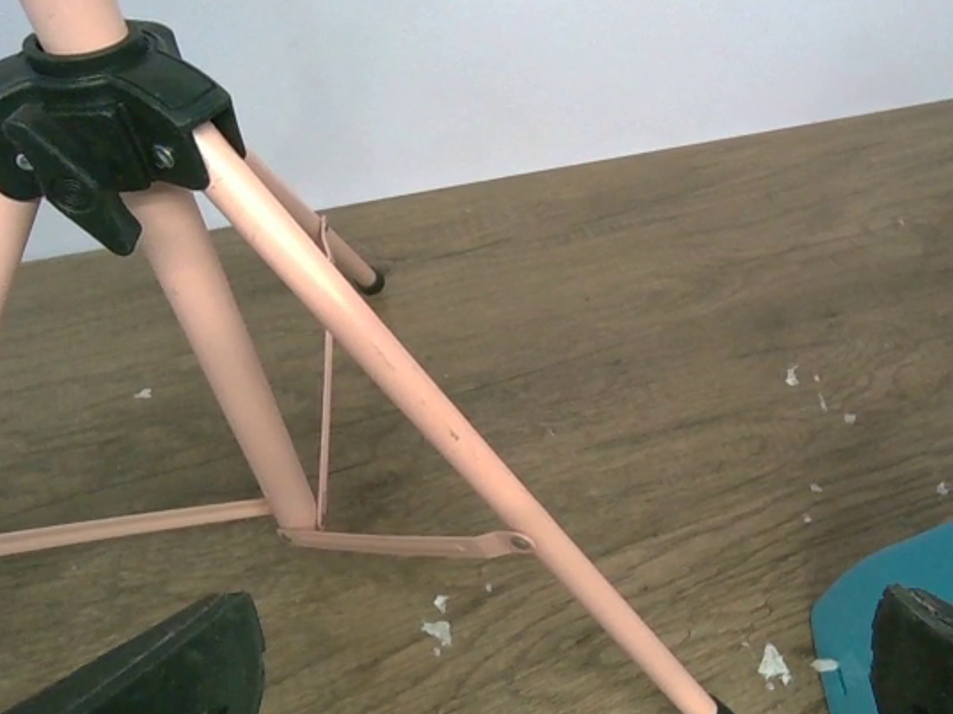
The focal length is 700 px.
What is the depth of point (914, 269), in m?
0.548
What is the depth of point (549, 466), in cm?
41.0
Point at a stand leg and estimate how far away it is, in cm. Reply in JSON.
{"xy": [174, 235], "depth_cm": 20.0}
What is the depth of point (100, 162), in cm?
16.4
